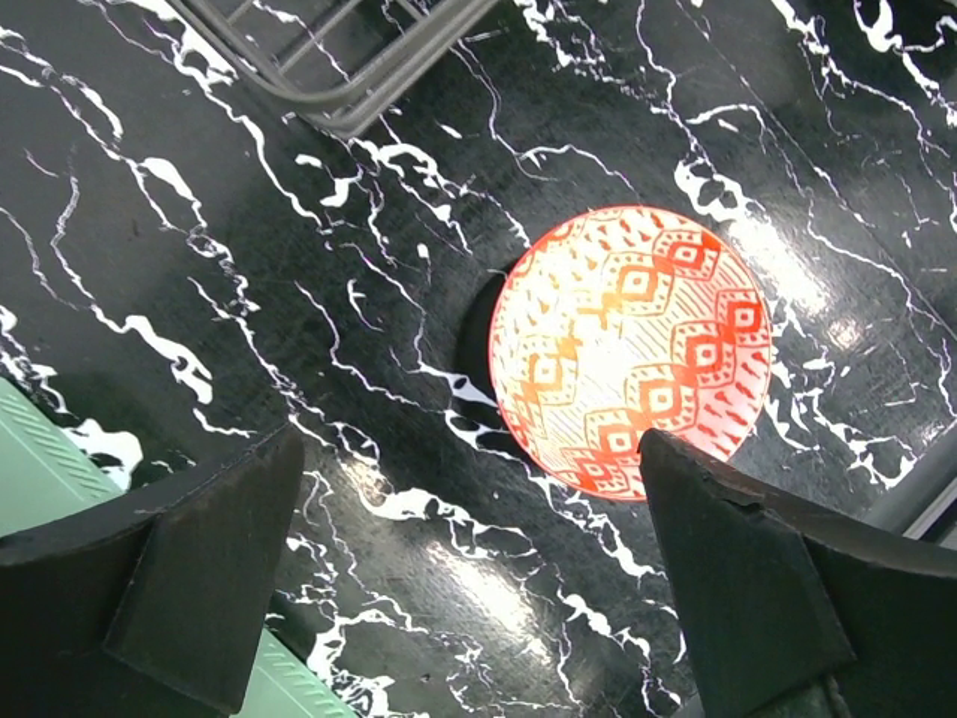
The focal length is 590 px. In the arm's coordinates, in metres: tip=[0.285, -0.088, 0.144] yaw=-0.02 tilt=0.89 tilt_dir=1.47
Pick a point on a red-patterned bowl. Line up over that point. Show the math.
Red-patterned bowl: pixel (630, 322)
Where the gripper would land: (450, 410)
Offset right in the image ≈ 0.084 m
Offset up in the image ≈ 0.043 m
Image right, in the arm's axes = (cos(yaw), sin(yaw)) = (cos(-0.02), sin(-0.02)) = (1.000, -0.020)
Image up, in the arm's axes = (-sin(yaw), cos(yaw)) = (0.020, 1.000)
Move = offset right × image right + offset up × image up = 0.084 × (1.000, -0.020) + 0.043 × (0.020, 1.000) = (0.085, 0.041) m
Goal = tip + move = (0.285, -0.088) + (0.085, 0.041) = (0.370, -0.047) m
Length of the move = √(0.085² + 0.041²) = 0.094 m
Lined up to begin with (within 0.02 m)? 0.094 ≥ 0.02, so no
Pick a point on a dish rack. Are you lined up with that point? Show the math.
Dish rack: pixel (344, 108)
Where the gripper would land: (450, 410)
Offset right in the image ≈ -0.053 m
Offset up in the image ≈ 0.143 m
Image right, in the arm's axes = (cos(yaw), sin(yaw)) = (cos(-0.02), sin(-0.02)) = (1.000, -0.020)
Image up, in the arm's axes = (-sin(yaw), cos(yaw)) = (0.020, 1.000)
Move = offset right × image right + offset up × image up = -0.053 × (1.000, -0.020) + 0.143 × (0.020, 1.000) = (-0.050, 0.144) m
Goal = tip + move = (0.285, -0.088) + (-0.050, 0.144) = (0.235, 0.056) m
Length of the move = √((-0.050)² + 0.144²) = 0.152 m
Lined up (within 0.02 m)? 0.152 ≥ 0.02, so no
